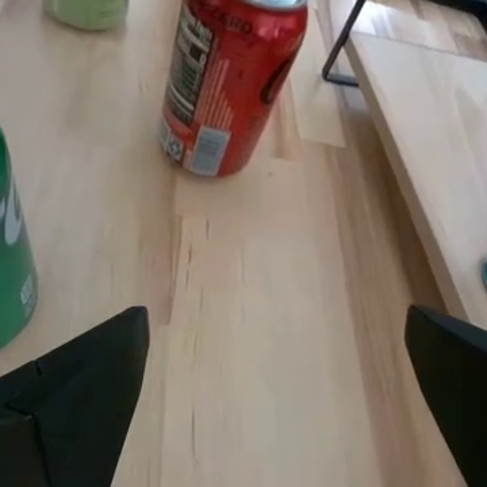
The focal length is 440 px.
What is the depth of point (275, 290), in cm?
26.3
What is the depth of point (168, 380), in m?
0.217
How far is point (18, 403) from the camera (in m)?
0.061
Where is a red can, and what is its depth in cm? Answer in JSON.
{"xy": [240, 35], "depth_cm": 20.5}
